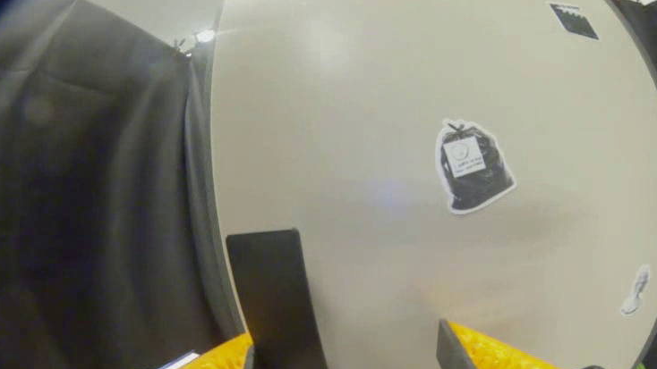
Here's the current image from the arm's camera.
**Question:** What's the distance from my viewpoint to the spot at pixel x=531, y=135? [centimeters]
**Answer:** 15.4 centimeters

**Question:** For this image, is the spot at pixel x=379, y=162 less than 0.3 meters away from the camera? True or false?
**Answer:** true

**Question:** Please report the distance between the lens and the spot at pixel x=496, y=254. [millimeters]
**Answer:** 146 millimeters

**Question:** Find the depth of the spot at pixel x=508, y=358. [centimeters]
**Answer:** 8.5 centimeters

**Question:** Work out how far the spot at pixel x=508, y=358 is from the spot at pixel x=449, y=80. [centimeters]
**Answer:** 18.3 centimeters

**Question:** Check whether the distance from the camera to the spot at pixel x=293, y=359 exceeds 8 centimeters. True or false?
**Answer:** true

